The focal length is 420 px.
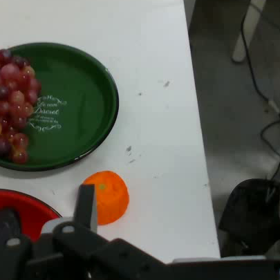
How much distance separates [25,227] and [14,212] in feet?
0.093

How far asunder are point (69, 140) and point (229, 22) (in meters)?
1.086

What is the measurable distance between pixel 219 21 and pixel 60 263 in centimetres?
148.0

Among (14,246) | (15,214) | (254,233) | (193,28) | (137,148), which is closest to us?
(14,246)

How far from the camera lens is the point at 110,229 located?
519mm

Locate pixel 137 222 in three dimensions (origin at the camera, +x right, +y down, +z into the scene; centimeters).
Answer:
(-0.3, 10.5, 52.7)

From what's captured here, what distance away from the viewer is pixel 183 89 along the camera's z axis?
65.8cm

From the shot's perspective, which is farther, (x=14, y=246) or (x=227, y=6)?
(x=227, y=6)

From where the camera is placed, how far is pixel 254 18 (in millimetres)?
1293

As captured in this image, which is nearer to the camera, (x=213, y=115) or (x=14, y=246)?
(x=14, y=246)

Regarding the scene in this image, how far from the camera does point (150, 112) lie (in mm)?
627

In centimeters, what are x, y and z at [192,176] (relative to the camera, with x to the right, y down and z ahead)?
(7.1, 5.0, 57.0)

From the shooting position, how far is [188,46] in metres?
0.712

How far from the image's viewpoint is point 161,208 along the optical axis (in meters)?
0.541

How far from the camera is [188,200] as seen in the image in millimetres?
550

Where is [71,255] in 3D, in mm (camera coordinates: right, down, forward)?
(-20, 35, 124)

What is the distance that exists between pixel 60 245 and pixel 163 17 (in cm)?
67.3

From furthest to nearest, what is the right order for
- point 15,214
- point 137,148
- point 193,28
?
point 193,28 > point 137,148 > point 15,214

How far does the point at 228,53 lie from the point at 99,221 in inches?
41.31

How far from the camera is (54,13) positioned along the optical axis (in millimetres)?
738

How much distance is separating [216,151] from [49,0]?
0.652 m

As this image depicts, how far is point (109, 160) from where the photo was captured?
1.880 ft
